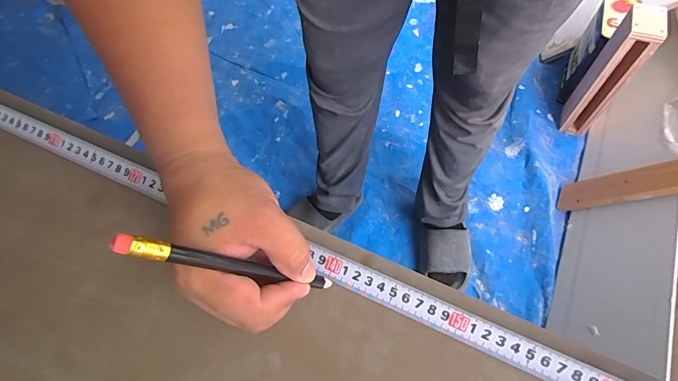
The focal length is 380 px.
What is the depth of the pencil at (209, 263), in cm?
22.9
